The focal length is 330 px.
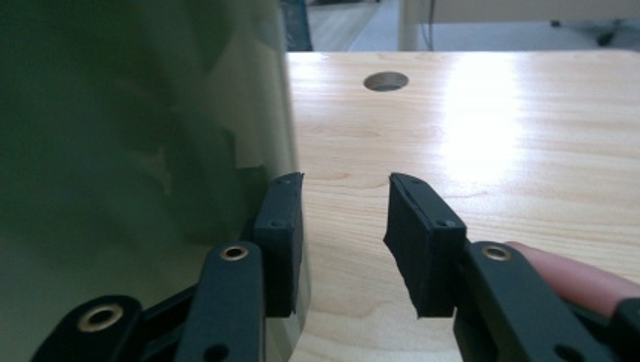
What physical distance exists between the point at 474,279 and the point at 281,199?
50mm

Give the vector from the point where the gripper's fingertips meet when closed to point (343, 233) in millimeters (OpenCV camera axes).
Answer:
(7, 28, 104)

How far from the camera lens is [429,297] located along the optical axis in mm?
82

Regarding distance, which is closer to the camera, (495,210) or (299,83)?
(495,210)

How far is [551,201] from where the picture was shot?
0.211m

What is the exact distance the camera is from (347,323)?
172mm

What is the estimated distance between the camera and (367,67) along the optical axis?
40.3 cm

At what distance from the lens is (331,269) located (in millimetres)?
197

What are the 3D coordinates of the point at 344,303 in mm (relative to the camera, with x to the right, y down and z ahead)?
(14, 68, 180)

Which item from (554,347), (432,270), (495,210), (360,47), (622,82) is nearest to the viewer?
(554,347)

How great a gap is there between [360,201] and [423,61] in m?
0.242

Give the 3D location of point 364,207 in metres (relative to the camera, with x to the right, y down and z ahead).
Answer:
(0.032, 0.019, 0.231)

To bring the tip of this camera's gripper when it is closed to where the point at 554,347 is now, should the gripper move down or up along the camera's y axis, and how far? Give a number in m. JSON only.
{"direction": "down", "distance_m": 0.021}

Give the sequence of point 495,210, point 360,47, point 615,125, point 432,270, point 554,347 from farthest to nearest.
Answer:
point 360,47 > point 615,125 > point 495,210 > point 432,270 > point 554,347

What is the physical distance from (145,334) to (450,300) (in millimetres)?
69

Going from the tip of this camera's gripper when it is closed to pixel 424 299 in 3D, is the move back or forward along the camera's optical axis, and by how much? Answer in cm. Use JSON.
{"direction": "back", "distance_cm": 3.0}

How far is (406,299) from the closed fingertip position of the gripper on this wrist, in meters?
0.094

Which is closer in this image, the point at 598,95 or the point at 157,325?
the point at 157,325

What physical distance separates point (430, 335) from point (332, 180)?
13.1cm

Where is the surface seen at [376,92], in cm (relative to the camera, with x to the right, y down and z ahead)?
(6.2, -9.4, 35.1)

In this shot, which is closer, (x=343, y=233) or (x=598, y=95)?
(x=343, y=233)

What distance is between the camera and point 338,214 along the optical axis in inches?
9.03

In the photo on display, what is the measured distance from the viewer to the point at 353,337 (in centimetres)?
16.6

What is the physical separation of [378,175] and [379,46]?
216.6 cm

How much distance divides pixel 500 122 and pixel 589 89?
0.101 m

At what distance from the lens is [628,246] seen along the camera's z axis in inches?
7.12

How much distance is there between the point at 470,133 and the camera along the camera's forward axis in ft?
0.906
